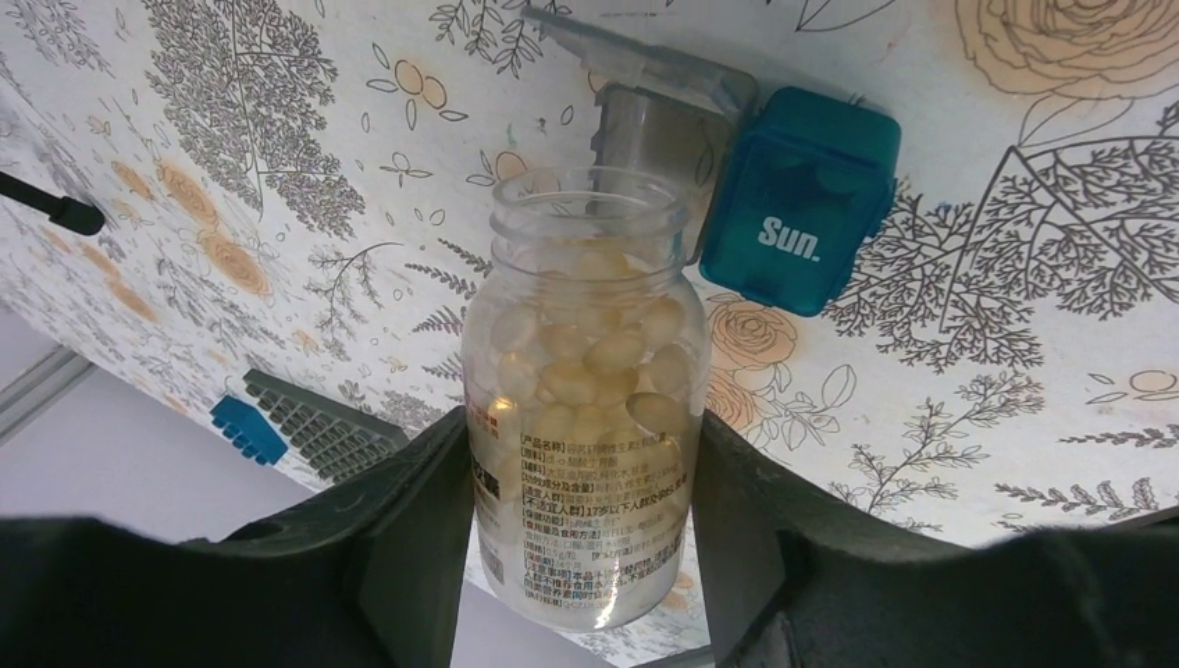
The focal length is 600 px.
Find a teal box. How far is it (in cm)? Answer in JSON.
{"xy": [804, 201], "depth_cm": 11.1}
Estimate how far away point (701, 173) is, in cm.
12.5
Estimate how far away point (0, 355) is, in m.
0.618
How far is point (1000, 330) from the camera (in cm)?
13.9
